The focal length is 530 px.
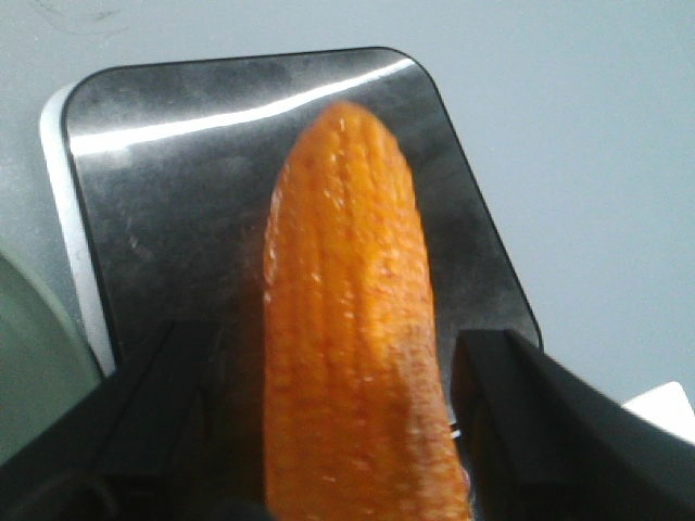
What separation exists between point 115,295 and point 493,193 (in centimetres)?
17.6

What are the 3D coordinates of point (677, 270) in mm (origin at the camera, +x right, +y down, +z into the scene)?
(172, 18, 282)

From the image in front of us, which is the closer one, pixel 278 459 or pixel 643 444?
pixel 643 444

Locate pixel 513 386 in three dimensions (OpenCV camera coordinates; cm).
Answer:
(2.9, 2.6, 9.4)

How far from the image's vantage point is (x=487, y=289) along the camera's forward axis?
0.626ft

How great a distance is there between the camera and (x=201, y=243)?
160 mm

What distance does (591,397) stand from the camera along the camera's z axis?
83mm

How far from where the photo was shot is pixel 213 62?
7.23 inches

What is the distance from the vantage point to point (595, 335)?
24.8 cm

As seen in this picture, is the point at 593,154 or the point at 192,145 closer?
the point at 192,145

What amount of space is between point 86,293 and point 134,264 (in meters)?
0.016

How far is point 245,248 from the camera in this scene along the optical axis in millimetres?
165

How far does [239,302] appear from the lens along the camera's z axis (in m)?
0.158

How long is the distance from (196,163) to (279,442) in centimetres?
9.4

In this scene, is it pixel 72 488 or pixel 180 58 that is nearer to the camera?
pixel 72 488

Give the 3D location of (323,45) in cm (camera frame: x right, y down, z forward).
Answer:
(-1.2, -9.0, 25.0)

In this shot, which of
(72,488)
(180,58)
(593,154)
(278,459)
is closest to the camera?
(72,488)

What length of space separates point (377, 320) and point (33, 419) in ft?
0.354

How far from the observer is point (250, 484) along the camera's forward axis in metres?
0.140

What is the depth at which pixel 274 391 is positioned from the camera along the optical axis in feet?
0.389

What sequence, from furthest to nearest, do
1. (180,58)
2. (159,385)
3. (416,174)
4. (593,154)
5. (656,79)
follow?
1. (656,79)
2. (593,154)
3. (180,58)
4. (416,174)
5. (159,385)

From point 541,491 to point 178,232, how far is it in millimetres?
120

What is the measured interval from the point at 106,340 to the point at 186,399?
0.071m
